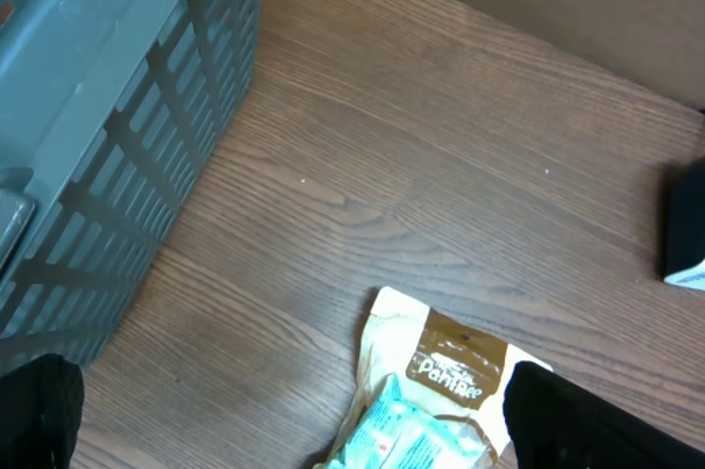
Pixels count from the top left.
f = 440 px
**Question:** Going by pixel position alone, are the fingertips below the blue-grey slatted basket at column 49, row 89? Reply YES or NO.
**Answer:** YES.

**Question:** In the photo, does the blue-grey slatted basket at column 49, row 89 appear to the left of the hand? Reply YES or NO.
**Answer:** YES

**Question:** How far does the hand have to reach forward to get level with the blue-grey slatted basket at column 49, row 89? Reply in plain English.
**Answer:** In the pointing direction, the distance still to close between the jaws and the blue-grey slatted basket at column 49, row 89 is 14.3 inches.

